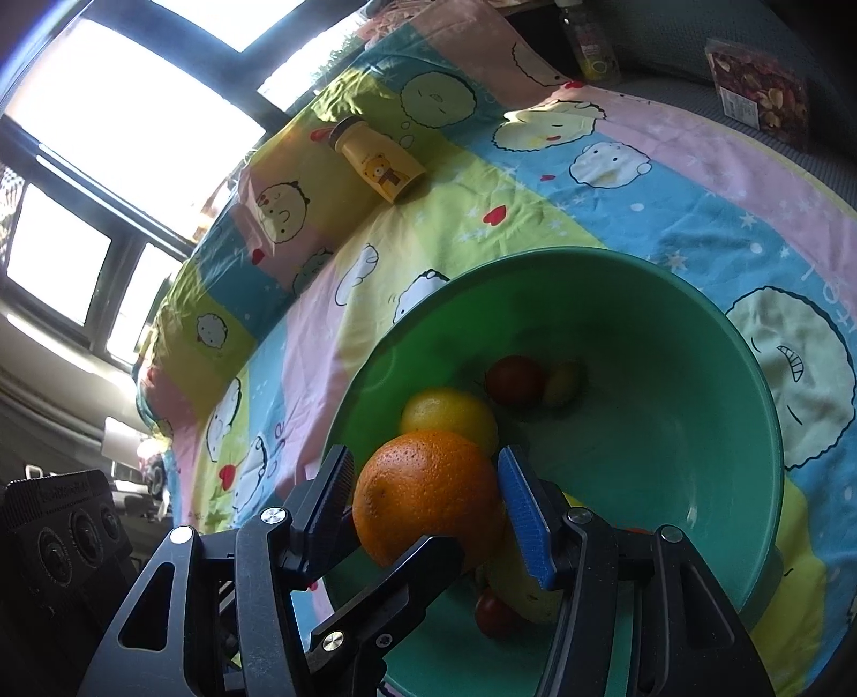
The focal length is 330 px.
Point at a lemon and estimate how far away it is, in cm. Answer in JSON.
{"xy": [438, 407], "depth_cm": 16.9}
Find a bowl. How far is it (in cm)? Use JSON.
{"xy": [670, 434], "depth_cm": 12.3}
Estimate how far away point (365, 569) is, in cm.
14.7
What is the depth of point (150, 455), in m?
0.682
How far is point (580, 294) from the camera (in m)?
0.142
